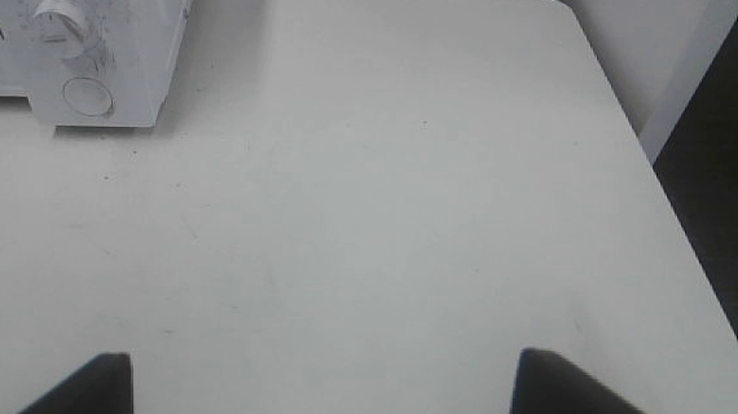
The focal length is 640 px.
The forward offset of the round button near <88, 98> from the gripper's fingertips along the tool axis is 40 cm.
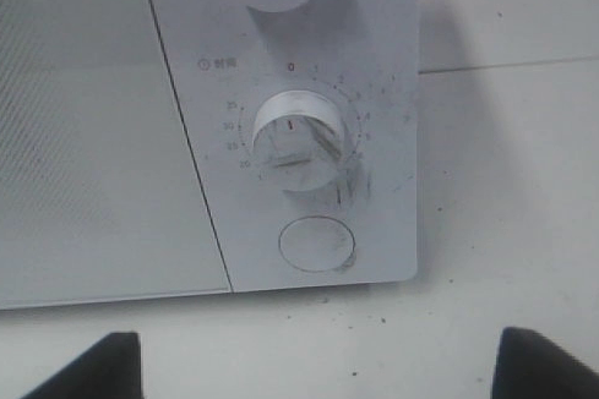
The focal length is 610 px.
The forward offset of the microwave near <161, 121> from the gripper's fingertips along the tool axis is 14 cm.
